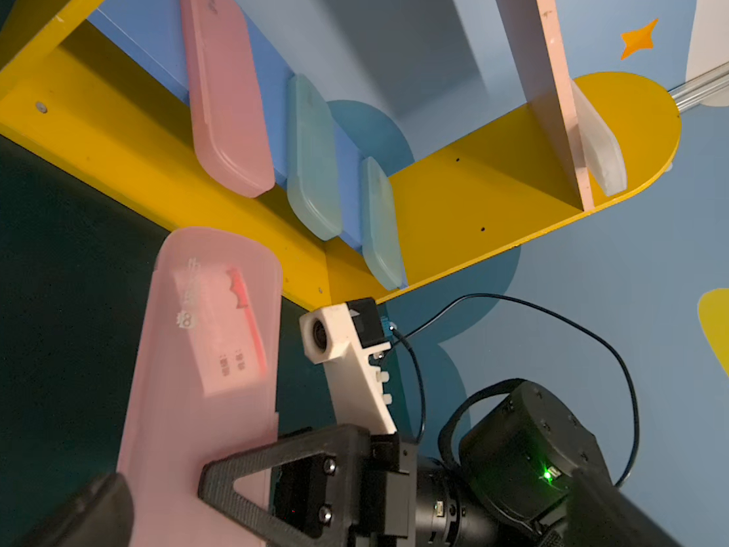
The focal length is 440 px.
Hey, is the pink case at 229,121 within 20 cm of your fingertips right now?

No

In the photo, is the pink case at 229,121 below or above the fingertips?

Above

